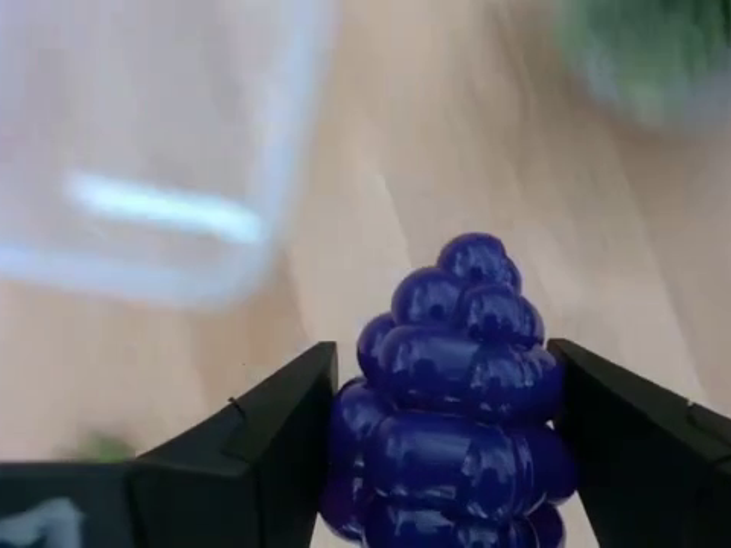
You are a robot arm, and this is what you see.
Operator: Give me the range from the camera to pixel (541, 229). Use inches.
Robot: 7.9in.
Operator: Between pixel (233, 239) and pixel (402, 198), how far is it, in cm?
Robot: 7.4cm.
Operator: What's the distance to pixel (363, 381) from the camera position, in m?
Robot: 0.091m.
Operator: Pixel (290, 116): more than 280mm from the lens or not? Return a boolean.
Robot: False
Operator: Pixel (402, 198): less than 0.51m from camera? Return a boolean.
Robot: True
